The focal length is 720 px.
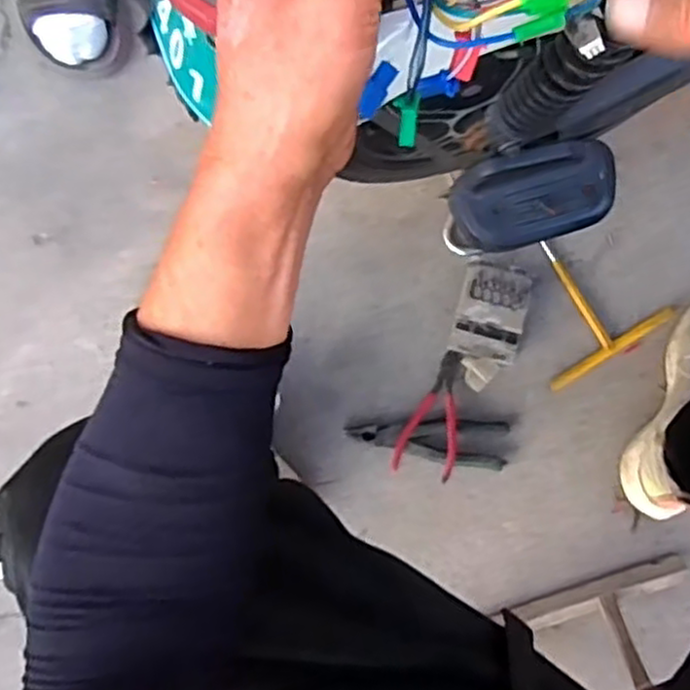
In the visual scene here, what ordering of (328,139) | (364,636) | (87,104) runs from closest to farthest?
(328,139), (364,636), (87,104)

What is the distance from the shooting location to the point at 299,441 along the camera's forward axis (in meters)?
0.890

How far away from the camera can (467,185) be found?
2.042 ft

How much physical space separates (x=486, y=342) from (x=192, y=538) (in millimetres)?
603

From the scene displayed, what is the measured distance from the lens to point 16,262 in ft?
3.077

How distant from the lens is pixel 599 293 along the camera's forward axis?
2.813 feet

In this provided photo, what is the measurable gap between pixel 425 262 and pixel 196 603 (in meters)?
0.618

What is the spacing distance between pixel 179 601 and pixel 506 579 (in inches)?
24.13

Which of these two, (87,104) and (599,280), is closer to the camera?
(599,280)

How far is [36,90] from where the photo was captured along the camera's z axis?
955 mm

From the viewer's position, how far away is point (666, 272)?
0.838 metres

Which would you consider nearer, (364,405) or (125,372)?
(125,372)

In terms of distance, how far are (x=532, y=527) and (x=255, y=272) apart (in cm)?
65.2

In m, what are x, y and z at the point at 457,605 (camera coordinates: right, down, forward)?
(0.082, 0.177, 0.522)

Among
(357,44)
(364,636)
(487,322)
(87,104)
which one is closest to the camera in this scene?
(357,44)

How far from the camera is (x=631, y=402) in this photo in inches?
33.11

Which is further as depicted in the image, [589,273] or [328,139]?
[589,273]

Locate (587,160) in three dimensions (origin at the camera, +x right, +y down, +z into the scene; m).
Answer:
(0.220, -0.168, 0.616)

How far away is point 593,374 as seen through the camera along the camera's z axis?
0.850 m

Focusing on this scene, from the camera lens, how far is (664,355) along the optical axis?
2.730ft

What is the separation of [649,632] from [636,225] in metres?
0.468

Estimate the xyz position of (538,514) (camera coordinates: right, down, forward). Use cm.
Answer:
(22.7, 19.1, 83.9)

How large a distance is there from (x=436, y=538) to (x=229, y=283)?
0.644 m
